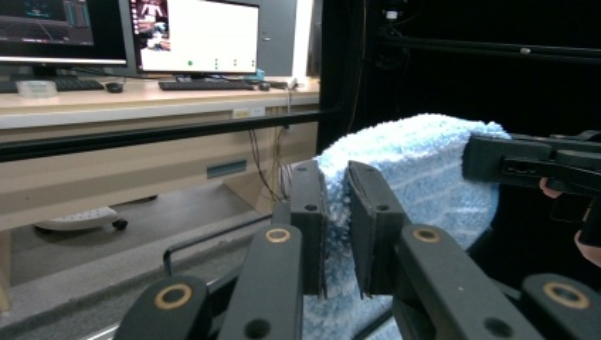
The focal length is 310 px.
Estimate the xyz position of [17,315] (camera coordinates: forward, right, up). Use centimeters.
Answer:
(110.9, -102.4, -52.5)

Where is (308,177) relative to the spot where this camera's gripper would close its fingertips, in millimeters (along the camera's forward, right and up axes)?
(-14, -7, 5)

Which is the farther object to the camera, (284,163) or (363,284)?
(284,163)

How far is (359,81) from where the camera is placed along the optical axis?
4.383 feet

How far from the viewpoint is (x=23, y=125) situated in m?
0.937

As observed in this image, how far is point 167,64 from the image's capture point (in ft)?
4.902

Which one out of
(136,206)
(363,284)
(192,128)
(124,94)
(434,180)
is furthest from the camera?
(136,206)

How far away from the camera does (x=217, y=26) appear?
155.3 cm

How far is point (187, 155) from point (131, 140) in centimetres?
49.6

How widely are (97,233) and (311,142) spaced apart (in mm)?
1223

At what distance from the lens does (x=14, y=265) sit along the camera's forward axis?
4.337ft

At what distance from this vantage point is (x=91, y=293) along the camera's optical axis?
1218 mm

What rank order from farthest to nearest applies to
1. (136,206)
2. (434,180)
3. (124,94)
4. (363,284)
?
(136,206) → (124,94) → (434,180) → (363,284)

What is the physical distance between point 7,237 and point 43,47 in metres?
0.881

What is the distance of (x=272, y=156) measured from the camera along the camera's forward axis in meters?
1.656

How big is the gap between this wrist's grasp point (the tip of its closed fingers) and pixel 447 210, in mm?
89

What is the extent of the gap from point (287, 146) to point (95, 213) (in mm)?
1028

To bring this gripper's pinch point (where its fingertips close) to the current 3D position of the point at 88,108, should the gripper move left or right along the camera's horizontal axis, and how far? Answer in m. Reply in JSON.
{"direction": "left", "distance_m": 0.737}

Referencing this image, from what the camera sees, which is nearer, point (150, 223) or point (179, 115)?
point (179, 115)

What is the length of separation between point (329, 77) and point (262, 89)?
0.405 m

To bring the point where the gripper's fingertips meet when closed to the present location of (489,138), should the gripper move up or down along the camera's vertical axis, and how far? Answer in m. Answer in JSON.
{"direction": "up", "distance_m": 0.025}

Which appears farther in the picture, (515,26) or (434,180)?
(515,26)

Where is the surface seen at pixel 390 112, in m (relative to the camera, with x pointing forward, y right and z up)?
(1.428, 0.416, 0.268)

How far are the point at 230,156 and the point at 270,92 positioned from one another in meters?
0.373

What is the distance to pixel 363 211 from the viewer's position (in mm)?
83

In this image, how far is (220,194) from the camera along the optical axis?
2.038 metres

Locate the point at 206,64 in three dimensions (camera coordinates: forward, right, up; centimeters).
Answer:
(159.1, -49.1, 54.9)
